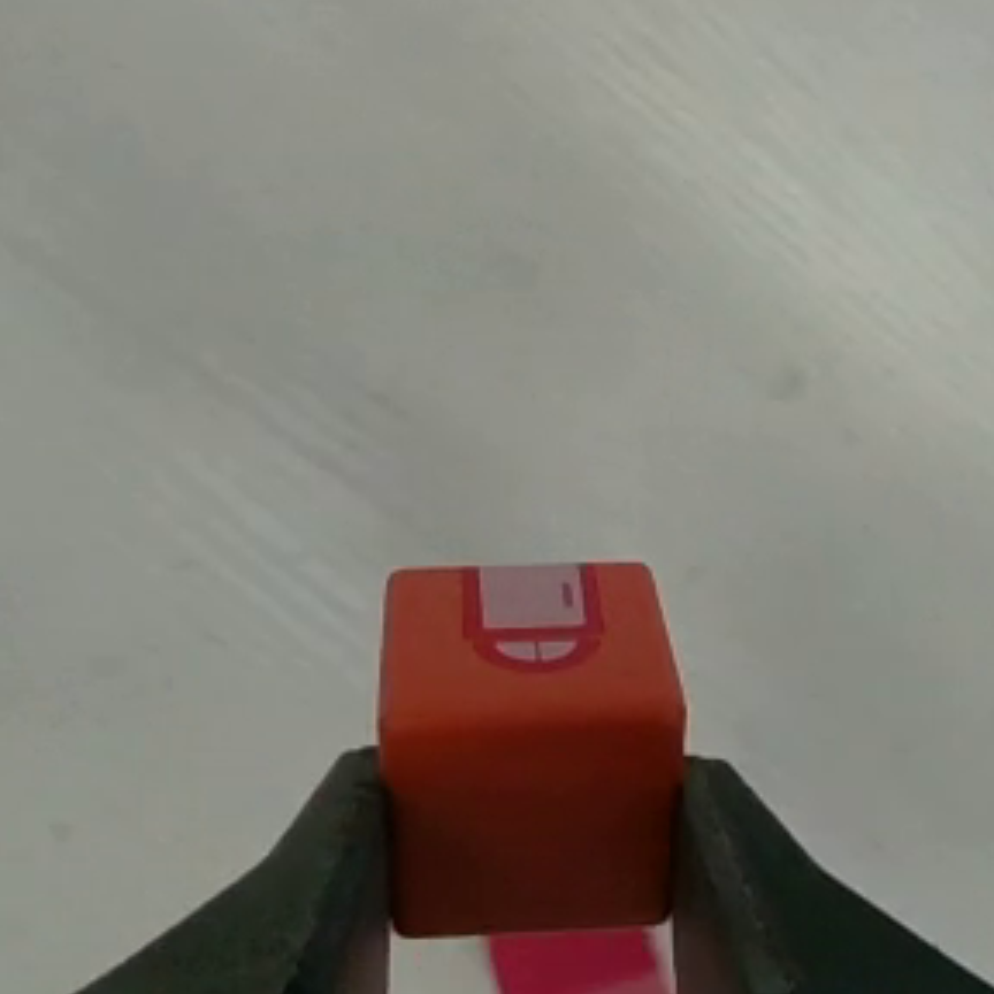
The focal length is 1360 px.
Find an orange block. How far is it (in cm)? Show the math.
Location: (526, 678)
Opposite edges: (527, 566), (538, 928)
Apparent size = sqrt((538 - 527)^2 + (928 - 566)^2) = 362 px
Actual size ≈ 3.9 cm
Depth = focal length * actual size / apparent size = 1360 * 3.9 / 362 = 14.7 cm
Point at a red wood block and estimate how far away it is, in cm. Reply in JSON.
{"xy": [567, 981], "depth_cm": 24.6}
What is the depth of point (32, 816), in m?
0.256
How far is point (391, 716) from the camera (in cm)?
13.4
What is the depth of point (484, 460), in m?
0.242
